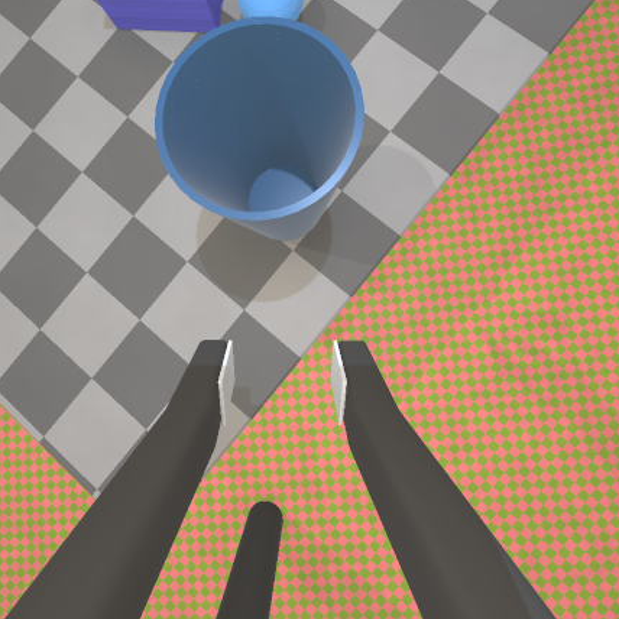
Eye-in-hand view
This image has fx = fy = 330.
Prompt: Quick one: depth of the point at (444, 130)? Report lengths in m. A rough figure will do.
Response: From the viewpoint of this photo, the point at (444, 130) is 0.21 m away.

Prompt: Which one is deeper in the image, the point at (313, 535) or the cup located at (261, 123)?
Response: Of the cup located at (261, 123) and the point at (313, 535), the one with the larger depth is the point at (313, 535).

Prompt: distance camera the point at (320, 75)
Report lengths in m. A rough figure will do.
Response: From the lens, the point at (320, 75) is about 0.12 m away.

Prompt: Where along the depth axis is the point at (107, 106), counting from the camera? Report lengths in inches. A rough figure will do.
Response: From where the picture was taken, the point at (107, 106) is about 9 in away.

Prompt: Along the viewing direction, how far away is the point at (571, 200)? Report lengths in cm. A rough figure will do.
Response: The point at (571, 200) has a depth from the camera of 86 cm.

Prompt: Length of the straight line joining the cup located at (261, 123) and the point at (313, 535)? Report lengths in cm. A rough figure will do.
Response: The estimated distance from the point at (313, 535) to the cup located at (261, 123) is 99 cm.

